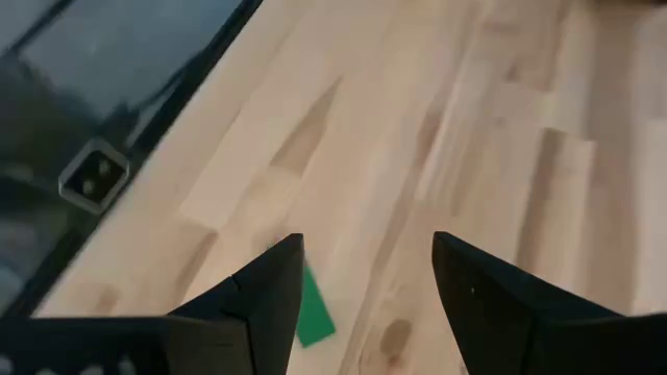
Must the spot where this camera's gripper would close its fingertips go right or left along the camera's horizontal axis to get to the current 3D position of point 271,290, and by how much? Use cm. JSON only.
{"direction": "left", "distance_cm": 2.5}

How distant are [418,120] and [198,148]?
0.201 meters

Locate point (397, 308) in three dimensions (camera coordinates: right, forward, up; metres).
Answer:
(0.043, 0.248, -0.088)

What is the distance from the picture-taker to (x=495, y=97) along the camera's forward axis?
32.2 centimetres

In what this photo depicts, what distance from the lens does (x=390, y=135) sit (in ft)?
1.006

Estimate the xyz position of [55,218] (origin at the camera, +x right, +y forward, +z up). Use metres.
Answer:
(-0.233, 0.275, -0.024)

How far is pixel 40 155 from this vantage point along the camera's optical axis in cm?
29.8

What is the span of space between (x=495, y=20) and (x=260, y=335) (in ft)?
1.343

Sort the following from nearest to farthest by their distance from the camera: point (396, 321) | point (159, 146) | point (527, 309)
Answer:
point (527, 309)
point (396, 321)
point (159, 146)

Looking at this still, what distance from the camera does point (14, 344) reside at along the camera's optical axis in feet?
0.118

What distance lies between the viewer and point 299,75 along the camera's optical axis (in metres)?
0.335

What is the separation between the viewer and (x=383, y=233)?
270mm

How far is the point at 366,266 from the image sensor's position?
0.261 meters

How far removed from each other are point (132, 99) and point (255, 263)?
31.8 cm

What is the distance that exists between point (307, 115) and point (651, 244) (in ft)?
0.994

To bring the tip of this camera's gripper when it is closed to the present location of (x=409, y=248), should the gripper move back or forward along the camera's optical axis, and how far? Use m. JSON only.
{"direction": "forward", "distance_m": 0.156}

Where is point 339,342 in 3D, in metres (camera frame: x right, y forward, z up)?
(0.000, 0.239, -0.109)

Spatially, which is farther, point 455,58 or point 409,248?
point 455,58

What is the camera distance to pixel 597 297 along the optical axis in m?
0.250

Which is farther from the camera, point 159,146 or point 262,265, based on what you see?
point 159,146

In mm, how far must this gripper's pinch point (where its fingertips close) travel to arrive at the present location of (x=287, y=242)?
28

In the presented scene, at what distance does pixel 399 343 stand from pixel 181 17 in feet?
1.283

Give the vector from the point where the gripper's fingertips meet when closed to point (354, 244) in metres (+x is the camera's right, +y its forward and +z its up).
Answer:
(0.002, 0.158, -0.025)

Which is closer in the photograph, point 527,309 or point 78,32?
point 527,309

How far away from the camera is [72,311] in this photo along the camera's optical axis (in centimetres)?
24.7

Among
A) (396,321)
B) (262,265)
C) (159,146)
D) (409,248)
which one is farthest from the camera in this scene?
(159,146)

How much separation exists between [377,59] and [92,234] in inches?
11.83
